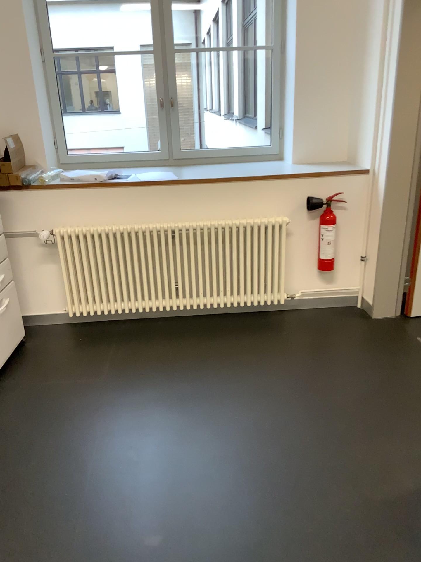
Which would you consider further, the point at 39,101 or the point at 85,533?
the point at 39,101

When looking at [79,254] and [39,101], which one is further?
[39,101]

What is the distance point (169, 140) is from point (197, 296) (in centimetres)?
130

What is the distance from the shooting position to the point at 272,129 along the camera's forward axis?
3461mm

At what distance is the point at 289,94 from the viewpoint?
129 inches

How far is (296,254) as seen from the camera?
322cm

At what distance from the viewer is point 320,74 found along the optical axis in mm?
3262

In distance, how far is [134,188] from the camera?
2.98 metres

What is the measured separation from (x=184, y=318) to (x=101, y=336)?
58 centimetres

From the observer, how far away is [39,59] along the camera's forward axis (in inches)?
130

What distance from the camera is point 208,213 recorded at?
10.1ft

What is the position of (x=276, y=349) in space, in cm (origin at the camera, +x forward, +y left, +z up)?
(285, -41, -45)

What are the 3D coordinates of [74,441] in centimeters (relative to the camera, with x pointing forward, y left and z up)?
(212, 61, -76)

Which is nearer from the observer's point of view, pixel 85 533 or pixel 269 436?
pixel 85 533

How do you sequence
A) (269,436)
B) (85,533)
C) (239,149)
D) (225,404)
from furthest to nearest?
(239,149)
(225,404)
(269,436)
(85,533)

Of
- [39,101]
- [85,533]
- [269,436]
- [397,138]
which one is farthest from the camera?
[39,101]

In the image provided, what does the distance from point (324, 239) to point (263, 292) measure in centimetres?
55

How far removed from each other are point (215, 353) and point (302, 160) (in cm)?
159

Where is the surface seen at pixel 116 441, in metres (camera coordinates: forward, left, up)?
(2.11, 0.42, -0.75)

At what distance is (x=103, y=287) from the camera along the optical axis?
3057 millimetres

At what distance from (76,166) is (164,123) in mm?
756

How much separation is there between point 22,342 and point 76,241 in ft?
2.50

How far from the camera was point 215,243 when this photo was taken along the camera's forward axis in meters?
3.03
